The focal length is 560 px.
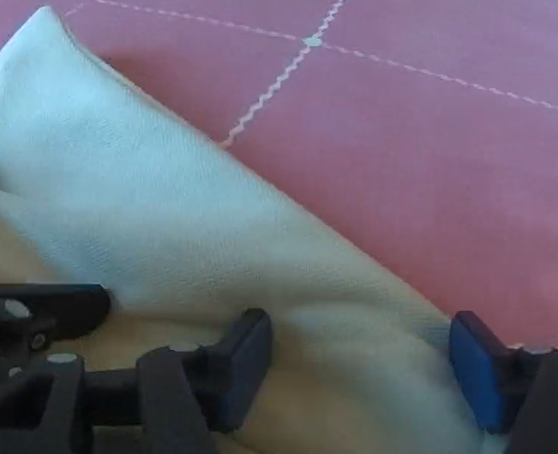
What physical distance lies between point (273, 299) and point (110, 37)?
0.742 ft

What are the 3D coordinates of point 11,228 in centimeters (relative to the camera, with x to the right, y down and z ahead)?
(-8.8, 0.2, 17.0)

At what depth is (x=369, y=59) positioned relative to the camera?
0.292 m

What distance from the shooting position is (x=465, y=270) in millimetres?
206

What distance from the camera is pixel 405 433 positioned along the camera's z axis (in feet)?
0.412

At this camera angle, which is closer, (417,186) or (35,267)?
(35,267)

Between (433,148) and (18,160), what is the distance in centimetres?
18.0

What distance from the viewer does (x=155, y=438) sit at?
7.1cm

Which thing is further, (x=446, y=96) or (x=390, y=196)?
(x=446, y=96)

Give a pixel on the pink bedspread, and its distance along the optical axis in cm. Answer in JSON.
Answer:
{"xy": [526, 60], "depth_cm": 29.8}

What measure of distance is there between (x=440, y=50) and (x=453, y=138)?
0.251ft

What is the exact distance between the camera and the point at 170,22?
312mm

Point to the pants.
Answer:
(134,181)

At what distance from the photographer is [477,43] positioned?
0.307 m

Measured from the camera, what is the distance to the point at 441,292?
0.655 feet

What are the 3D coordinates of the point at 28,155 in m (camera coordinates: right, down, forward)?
(-0.098, -0.026, 0.201)

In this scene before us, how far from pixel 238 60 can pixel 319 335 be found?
0.192m

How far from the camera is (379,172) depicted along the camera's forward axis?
0.239m

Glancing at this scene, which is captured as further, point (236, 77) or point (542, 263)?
point (236, 77)
